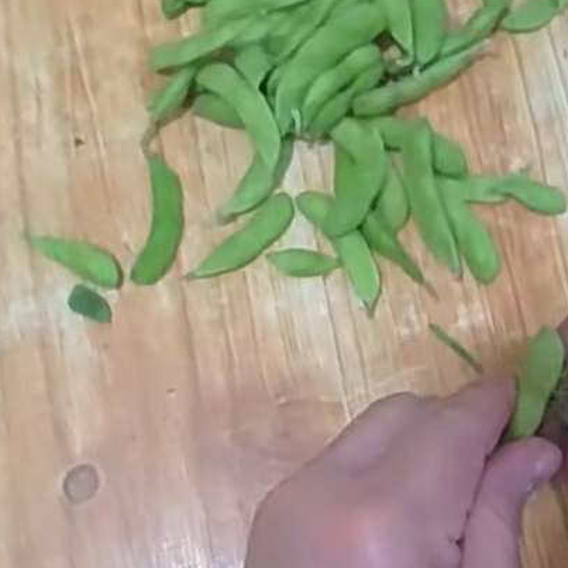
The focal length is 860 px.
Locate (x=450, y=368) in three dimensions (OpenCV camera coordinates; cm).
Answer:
(6.0, 3.0, 30.5)

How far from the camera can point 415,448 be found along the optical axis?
0.194m

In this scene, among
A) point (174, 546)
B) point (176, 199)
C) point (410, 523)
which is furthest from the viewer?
point (176, 199)

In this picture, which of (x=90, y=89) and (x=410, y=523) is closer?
(x=410, y=523)

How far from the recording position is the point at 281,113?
1.038 feet

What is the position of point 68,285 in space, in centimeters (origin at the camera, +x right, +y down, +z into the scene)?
(-8.0, 0.1, 32.4)

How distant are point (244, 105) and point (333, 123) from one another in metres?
0.033

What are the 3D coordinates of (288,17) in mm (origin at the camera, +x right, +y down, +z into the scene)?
(2, -103, 339)

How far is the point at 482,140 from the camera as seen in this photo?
0.327 m

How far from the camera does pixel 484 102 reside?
1.088 feet

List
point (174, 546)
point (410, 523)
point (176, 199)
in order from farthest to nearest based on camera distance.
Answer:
point (176, 199) > point (174, 546) > point (410, 523)

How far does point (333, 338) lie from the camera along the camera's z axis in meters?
0.311

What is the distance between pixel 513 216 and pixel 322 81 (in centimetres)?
8.6

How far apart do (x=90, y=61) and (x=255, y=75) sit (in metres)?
0.071

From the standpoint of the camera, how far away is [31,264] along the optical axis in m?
0.328

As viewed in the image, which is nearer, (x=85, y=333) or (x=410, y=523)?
(x=410, y=523)

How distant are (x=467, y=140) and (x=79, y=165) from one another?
0.149 m

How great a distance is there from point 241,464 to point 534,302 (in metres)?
0.121

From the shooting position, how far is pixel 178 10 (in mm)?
349

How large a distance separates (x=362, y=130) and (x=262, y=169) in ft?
0.130

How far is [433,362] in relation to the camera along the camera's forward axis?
0.306 meters

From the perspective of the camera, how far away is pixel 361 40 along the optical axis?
1.048 ft

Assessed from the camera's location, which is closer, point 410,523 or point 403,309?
point 410,523
